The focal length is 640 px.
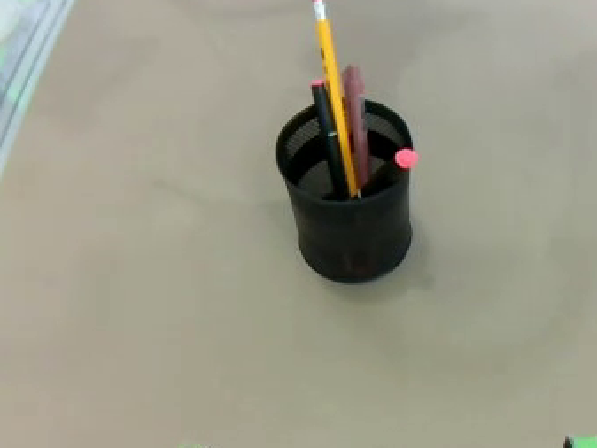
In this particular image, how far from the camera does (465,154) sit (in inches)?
19.41

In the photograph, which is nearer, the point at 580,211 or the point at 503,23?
the point at 580,211

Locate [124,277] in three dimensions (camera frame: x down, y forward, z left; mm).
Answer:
(38, 474, 132)

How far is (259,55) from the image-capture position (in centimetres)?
58.7

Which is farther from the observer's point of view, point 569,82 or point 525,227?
point 569,82

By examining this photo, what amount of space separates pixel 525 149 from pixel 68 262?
0.373 meters

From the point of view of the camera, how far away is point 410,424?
38.4 cm

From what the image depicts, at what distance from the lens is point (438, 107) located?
523mm

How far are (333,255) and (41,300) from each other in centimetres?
23.4

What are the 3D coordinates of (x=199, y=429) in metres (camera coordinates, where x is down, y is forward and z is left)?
(0.132, 0.402, 0.067)

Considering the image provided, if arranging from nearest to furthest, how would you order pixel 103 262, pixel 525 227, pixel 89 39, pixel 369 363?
pixel 369 363
pixel 525 227
pixel 103 262
pixel 89 39

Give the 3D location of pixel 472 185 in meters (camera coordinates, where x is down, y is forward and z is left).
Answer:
(-0.031, 0.476, -0.131)

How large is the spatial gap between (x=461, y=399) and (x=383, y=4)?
0.395 metres

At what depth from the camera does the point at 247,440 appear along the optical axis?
1.293 ft

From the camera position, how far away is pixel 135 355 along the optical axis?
0.438 meters

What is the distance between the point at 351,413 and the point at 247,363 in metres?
0.078

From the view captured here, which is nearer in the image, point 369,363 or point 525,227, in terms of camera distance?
point 369,363

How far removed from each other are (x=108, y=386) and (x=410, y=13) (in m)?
0.430

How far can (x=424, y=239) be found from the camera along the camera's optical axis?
0.456m

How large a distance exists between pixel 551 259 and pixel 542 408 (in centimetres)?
11.1

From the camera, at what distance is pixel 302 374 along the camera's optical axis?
41.3 cm

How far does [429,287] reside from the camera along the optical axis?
17.08 inches

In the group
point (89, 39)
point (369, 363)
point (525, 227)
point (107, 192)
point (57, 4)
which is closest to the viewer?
point (369, 363)
